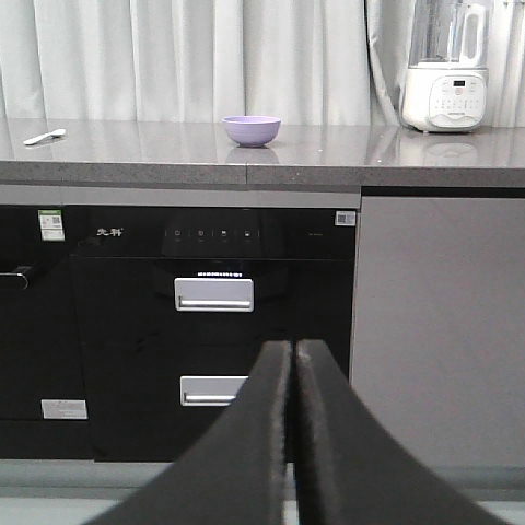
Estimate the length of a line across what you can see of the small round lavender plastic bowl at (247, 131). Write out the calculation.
Actual size ≈ 11.1 cm
Edge pixels: (226, 131), (277, 131)
Size in pixels = 277 - 226 = 51 px
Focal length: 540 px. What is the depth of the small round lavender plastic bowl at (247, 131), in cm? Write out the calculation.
Distance from the camera = focal length · actual size / size in pixels = 540 · 11.1 / 51 = 117.5 cm
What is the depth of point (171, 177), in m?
1.043
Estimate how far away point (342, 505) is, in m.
0.061
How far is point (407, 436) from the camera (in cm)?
126.6
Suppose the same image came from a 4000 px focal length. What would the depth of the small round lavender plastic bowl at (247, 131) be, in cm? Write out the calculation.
Distance from the camera = focal length · actual size / size in pixels = 4000 · 11.1 / 51 = 870.6 cm
